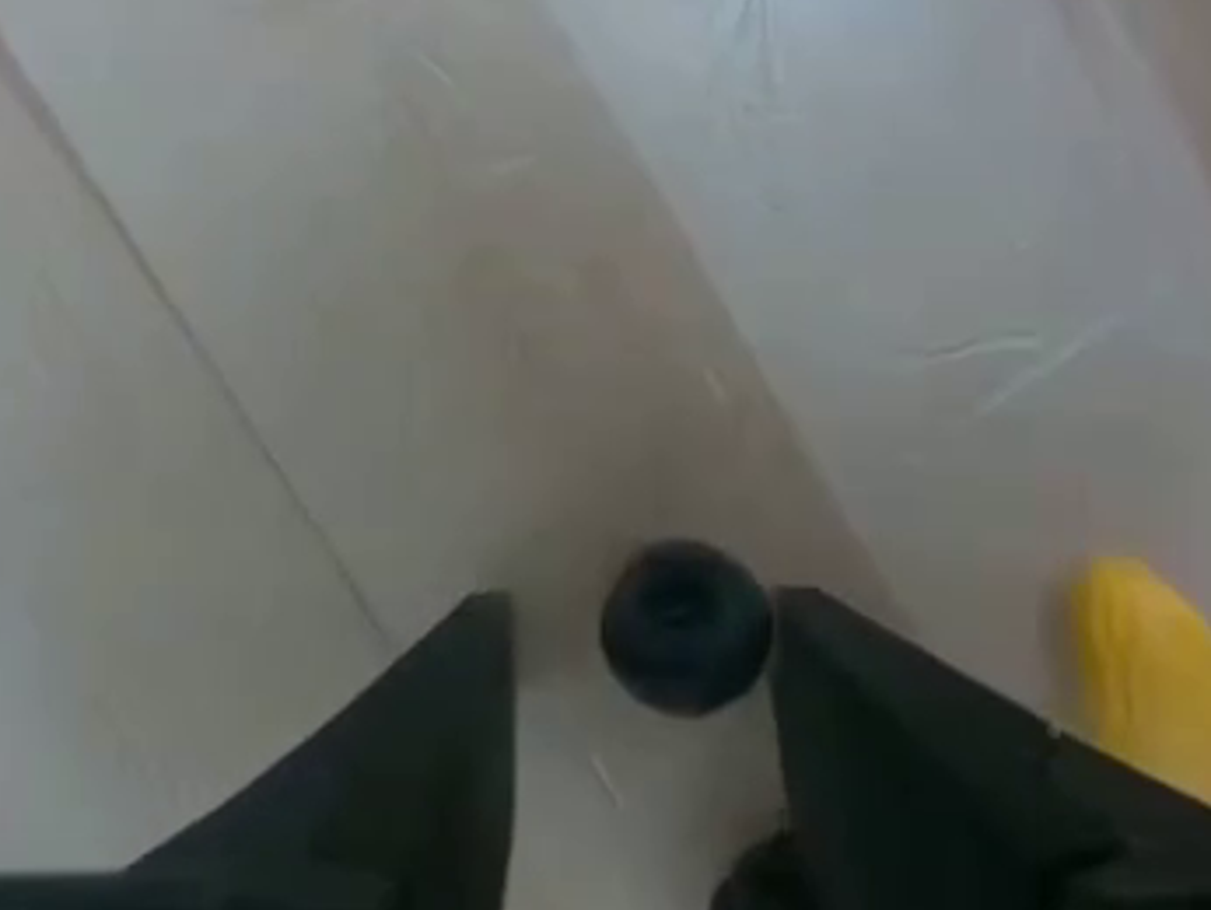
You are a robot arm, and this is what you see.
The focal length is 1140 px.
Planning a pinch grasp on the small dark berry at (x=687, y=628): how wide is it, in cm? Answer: about 1.6cm
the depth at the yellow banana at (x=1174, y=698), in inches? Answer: about 4.0in
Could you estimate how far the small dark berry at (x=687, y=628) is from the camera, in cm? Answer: about 10.4cm
